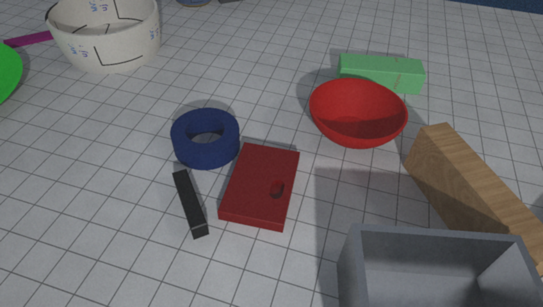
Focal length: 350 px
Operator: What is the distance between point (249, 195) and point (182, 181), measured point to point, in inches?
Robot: Roughly 2.0 in.
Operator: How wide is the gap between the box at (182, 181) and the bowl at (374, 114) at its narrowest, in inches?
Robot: Roughly 4.2 in.
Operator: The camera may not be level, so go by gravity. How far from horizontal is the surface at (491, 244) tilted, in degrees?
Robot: Roughly 90°.
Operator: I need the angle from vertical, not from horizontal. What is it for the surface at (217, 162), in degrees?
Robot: Roughly 0°.
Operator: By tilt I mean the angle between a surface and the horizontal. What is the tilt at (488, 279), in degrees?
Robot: Roughly 90°.
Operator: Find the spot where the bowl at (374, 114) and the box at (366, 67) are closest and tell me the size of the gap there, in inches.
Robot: Roughly 1.1 in.
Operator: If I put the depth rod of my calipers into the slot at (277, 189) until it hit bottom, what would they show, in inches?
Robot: Roughly 0.2 in.
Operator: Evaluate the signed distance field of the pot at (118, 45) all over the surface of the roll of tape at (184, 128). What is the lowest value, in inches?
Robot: Roughly 4.4 in.
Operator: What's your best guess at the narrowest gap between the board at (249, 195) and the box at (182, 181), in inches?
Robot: Roughly 0.4 in.
